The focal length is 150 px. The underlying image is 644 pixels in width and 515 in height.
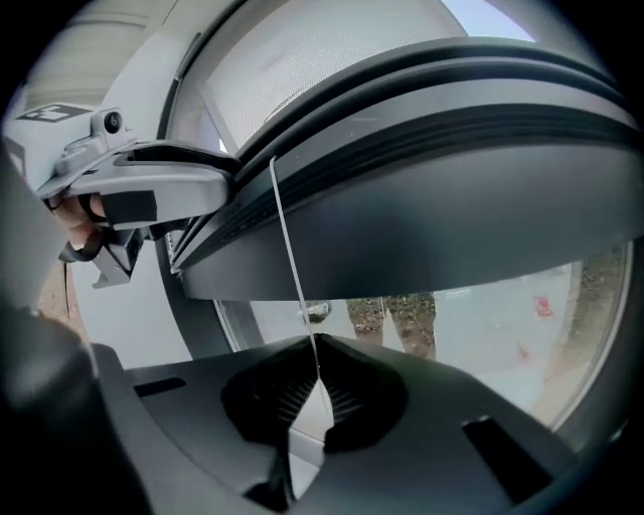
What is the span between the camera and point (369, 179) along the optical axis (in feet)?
0.24

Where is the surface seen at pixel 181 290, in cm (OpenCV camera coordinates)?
(-36.4, 8.0, 30.9)

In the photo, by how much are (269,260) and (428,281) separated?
0.372ft

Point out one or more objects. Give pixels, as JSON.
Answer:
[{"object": "thin white cord", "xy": [287, 241]}]

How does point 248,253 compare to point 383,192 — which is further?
point 248,253

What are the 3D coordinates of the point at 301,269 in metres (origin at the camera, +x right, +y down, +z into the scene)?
(-0.014, 0.007, 0.107)

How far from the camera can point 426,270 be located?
2.69 inches

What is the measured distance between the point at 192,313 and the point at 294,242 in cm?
42.7

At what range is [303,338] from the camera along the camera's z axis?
10.1 centimetres

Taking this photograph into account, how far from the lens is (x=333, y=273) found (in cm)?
9.6

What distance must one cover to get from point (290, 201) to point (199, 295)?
0.908 feet

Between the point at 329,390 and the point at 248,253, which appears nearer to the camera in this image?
the point at 329,390

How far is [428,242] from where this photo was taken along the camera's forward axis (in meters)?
0.07

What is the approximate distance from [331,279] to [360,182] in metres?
0.06

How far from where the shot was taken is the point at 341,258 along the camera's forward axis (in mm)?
91

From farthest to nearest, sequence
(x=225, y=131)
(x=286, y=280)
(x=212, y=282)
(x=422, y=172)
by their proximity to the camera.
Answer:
1. (x=225, y=131)
2. (x=212, y=282)
3. (x=286, y=280)
4. (x=422, y=172)

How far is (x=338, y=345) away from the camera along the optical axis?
8.6 centimetres

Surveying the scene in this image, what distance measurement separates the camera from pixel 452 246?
6.0 centimetres
